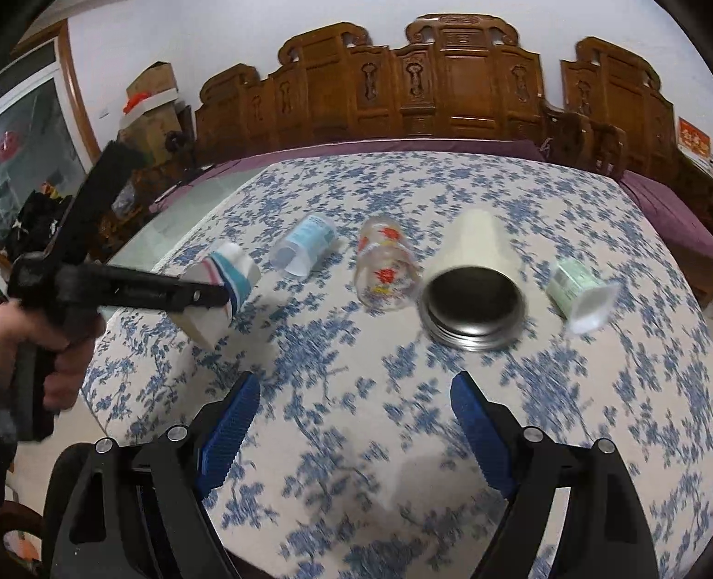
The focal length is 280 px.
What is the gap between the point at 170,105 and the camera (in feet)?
4.590

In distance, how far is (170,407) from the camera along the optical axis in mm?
241

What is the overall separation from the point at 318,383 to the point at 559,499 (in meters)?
0.230

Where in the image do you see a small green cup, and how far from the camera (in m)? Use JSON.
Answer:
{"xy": [583, 291], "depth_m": 0.193}

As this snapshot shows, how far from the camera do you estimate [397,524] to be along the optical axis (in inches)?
5.67

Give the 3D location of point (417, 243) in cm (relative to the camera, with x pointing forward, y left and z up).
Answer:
(36.7, -8.0, 6.1)

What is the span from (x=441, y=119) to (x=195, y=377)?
1.324 metres

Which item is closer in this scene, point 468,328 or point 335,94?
point 468,328

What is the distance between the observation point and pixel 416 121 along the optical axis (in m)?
1.137

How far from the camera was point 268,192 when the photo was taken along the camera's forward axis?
0.614 meters

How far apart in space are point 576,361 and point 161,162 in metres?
2.188

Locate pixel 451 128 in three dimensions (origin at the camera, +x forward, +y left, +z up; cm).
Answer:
(108.9, -43.1, 73.5)

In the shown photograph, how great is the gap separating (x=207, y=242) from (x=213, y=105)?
1648 mm

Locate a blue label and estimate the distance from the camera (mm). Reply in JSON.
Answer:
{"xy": [305, 246], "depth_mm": 329}

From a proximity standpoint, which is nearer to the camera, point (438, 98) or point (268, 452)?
point (268, 452)

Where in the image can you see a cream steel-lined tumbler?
(477, 277)

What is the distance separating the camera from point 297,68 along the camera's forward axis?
1173mm

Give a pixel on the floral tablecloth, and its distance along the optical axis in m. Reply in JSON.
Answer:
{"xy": [338, 360], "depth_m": 0.257}

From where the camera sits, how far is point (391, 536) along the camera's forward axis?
0.138 metres

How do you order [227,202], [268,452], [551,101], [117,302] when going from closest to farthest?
[117,302]
[268,452]
[227,202]
[551,101]
